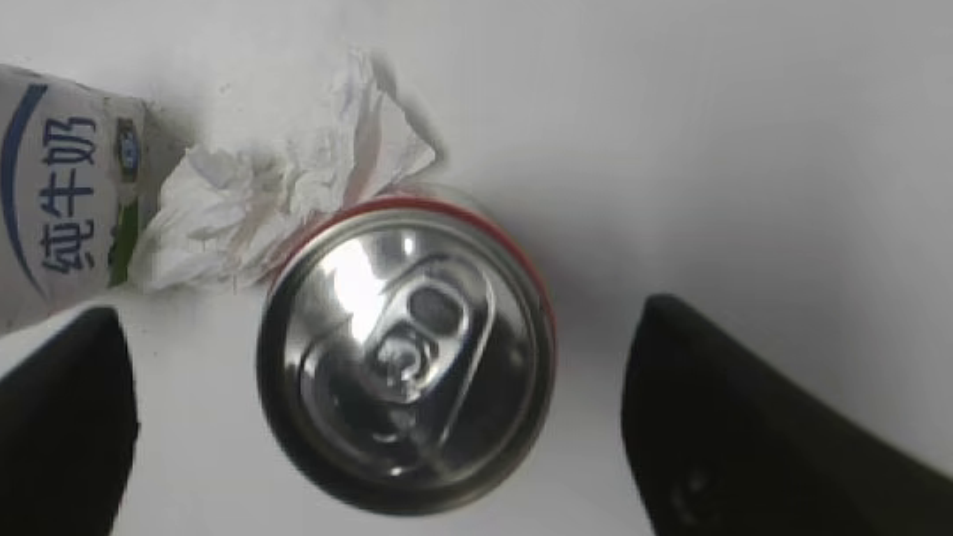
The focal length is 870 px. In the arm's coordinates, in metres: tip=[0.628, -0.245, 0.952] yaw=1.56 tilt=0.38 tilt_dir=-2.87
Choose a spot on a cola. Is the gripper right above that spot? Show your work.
Cola: pixel (409, 354)
Where the gripper would land: (399, 324)
Gap right in the picture ~ 0.002 m
Gap up in the picture ~ -0.005 m
Picture right, in the arm's axes = (cos(yaw), sin(yaw)) = (cos(1.56), sin(1.56)) = (0.011, 1.000)
Picture up, in the arm's axes = (-sin(yaw), cos(yaw)) = (-1.000, 0.011)
Move = gap right * picture right + gap up * picture up = 0.002 * (0.011, 1.000) + (-0.005) * (-1.000, 0.011) = (0.005, 0.002) m
Target = tip + move = (0.628, -0.245) + (0.005, 0.002) = (0.633, -0.243) m
Length of the move = sqrt(0.005**2 + 0.002**2) = 0.005 m
Lined up (within 0.02 m)? 0.005 < 0.02, so yes
